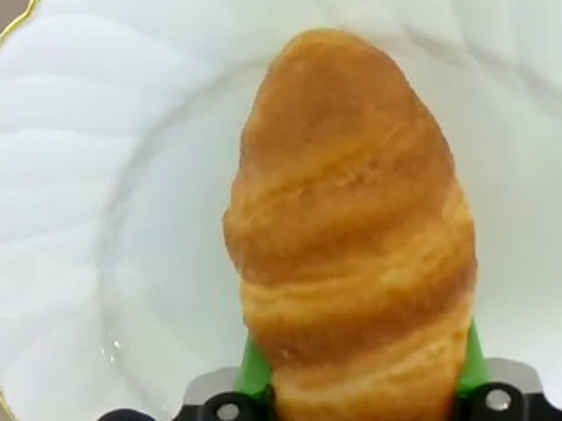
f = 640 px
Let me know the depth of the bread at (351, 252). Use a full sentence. Seen from the camera, the bread at (351, 252) lies at a depth of 113 mm.
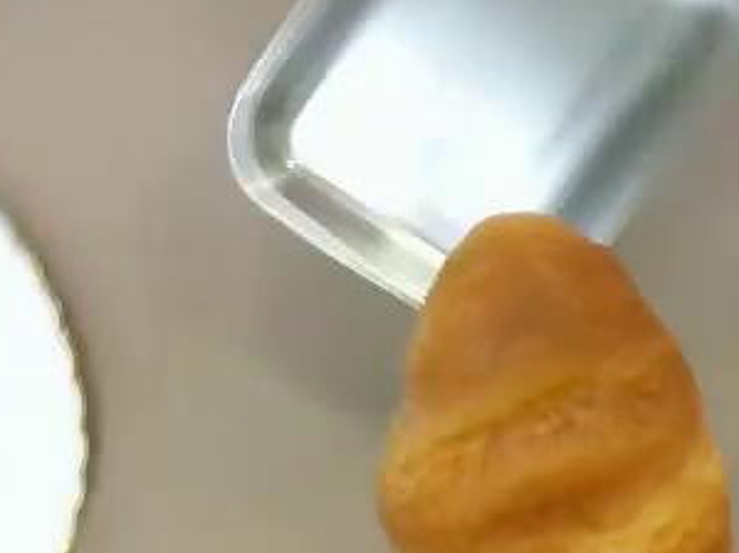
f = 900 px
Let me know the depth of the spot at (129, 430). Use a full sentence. Seen from the camera, the spot at (129, 430) lies at a depth of 360 mm.
